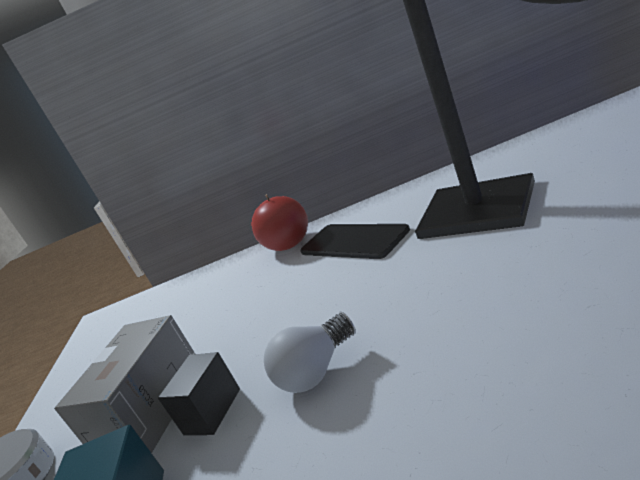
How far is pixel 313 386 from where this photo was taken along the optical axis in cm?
47.2

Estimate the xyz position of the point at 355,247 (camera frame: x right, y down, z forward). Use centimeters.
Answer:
(4.5, 1.0, 68.1)

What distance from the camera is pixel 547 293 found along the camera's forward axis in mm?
475

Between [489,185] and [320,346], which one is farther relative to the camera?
[489,185]

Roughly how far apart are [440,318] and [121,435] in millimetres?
295

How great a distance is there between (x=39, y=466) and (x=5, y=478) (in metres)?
0.031

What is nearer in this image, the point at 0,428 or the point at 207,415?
the point at 207,415

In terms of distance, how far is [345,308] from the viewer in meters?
0.582

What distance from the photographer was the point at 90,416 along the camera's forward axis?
48.0cm

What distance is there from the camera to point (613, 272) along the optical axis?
46.5 cm

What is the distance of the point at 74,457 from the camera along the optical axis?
1.418 ft

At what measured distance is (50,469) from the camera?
21.11 inches

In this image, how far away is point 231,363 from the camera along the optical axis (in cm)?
57.5

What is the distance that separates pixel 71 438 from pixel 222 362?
0.669 ft

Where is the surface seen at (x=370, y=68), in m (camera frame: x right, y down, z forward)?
(0.100, -0.339, 1.058)

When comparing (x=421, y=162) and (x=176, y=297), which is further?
(x=421, y=162)

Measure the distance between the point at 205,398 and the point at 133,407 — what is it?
6.8 cm
